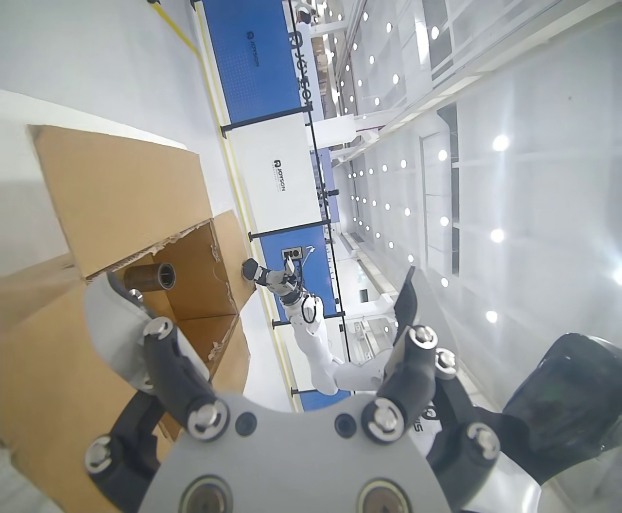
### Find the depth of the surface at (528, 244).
3.43 meters

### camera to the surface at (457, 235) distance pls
4.78 meters

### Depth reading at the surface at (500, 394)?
4.10 meters

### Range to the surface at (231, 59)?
2.62 meters

